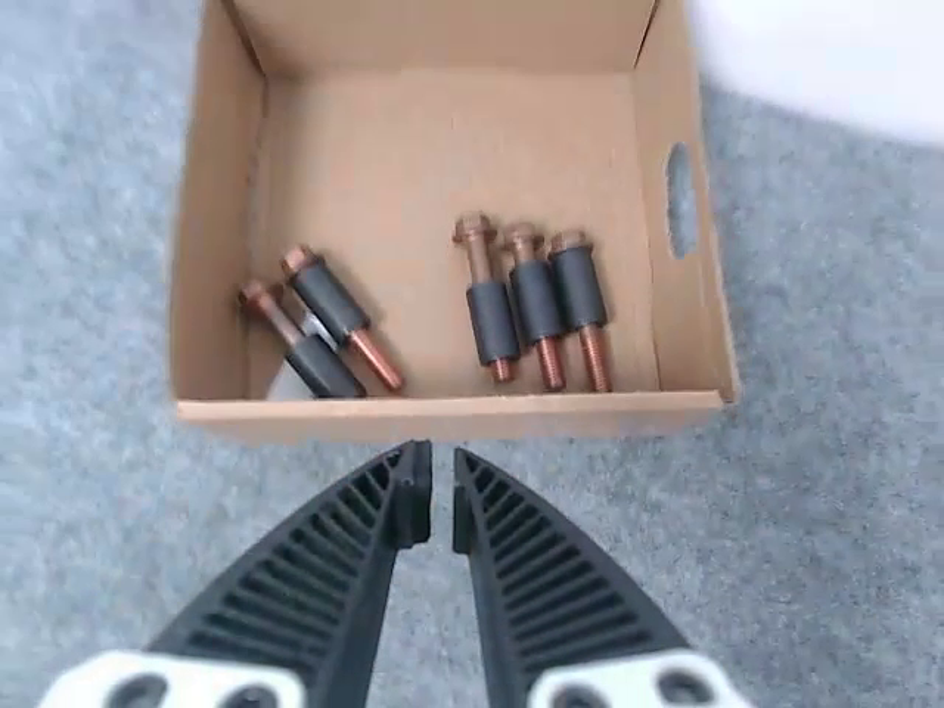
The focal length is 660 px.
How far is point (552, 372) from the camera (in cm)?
28.5
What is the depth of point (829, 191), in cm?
32.2
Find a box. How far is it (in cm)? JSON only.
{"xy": [356, 121], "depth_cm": 32.3}
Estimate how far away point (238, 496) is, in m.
0.279
